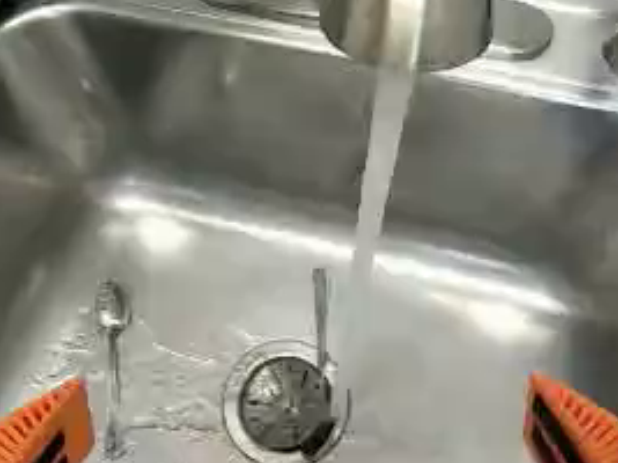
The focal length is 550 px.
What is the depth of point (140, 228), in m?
0.540
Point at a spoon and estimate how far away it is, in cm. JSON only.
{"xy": [109, 309], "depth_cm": 51.4}
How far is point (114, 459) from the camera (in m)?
0.475
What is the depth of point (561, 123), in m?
0.378
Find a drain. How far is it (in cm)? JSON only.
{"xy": [274, 401], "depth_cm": 49.9}
